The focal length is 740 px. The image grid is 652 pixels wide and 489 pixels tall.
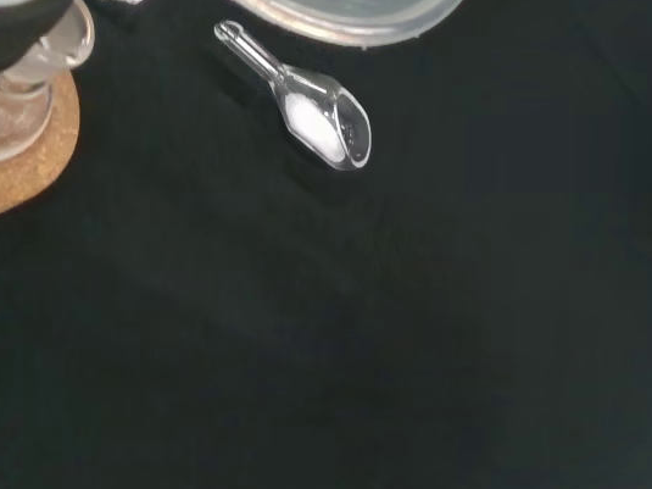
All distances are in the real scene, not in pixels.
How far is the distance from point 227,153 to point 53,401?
0.455 feet

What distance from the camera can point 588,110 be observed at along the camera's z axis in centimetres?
64.2

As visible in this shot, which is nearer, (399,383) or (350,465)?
(350,465)

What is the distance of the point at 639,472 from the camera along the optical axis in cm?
61.2

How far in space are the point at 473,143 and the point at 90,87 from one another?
0.279m

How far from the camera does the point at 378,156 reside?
1.430 feet

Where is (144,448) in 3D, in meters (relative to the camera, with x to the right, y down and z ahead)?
(-0.074, 0.083, 0.306)

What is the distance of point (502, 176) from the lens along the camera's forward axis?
0.529m

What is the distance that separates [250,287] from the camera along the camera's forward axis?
35.6 centimetres

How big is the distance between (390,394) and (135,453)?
0.158 meters

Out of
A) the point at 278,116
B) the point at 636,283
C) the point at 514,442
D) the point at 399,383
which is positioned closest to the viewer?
the point at 278,116

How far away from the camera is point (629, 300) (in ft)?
2.117

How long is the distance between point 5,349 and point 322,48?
234mm

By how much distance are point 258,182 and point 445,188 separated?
6.12 inches

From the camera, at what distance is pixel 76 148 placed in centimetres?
30.4

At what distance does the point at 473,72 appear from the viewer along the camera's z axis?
0.521 m

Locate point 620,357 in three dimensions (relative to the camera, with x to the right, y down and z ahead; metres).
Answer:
(0.245, 0.094, 0.618)

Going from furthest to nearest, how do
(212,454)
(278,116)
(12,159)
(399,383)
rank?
(399,383), (278,116), (212,454), (12,159)

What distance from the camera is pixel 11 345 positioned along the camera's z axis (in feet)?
0.902

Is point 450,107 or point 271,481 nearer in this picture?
point 271,481

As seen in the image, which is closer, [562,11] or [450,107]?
[450,107]

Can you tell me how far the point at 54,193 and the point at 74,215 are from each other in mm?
12

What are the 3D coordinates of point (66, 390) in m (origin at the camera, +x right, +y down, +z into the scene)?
(-0.099, 0.056, 0.287)
